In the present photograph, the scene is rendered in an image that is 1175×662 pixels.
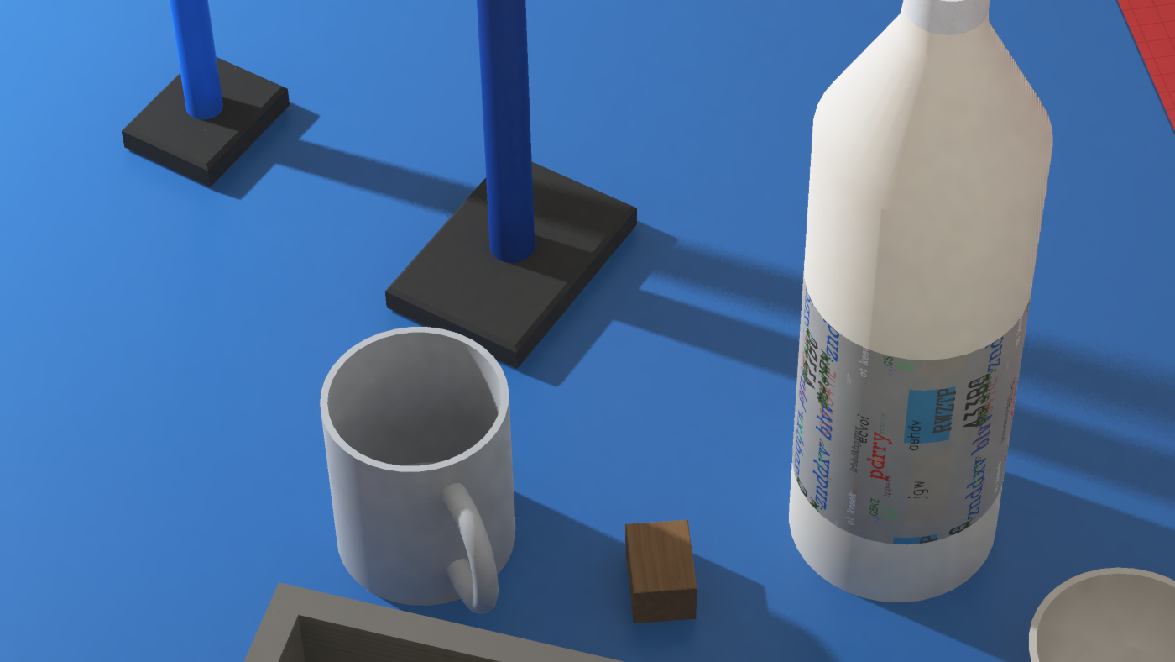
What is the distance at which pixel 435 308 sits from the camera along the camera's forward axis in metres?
1.34

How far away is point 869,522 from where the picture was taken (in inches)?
47.84

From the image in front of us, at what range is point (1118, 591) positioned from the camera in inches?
48.34

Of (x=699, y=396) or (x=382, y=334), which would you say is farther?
(x=699, y=396)

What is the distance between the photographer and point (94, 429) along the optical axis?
51.89 inches

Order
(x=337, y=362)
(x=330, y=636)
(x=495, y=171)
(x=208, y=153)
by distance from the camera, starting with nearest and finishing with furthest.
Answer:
(x=330, y=636), (x=337, y=362), (x=495, y=171), (x=208, y=153)

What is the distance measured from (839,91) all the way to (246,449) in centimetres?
35.0

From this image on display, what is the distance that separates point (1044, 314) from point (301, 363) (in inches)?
13.16

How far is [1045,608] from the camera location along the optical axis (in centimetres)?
121.2

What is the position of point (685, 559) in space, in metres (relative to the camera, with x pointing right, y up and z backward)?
(0.040, -0.094, -1.241)

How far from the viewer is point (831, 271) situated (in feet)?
3.69

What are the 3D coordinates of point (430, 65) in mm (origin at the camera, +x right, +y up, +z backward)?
(-76, 129, -1466)

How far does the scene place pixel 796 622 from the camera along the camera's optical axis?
124.6cm

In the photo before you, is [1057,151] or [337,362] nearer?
[337,362]

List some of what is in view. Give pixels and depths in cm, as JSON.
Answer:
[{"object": "mug", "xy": [425, 507], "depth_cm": 120.4}]

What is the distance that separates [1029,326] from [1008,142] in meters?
0.29

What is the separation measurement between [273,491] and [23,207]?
21.2 cm

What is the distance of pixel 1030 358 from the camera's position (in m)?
1.34
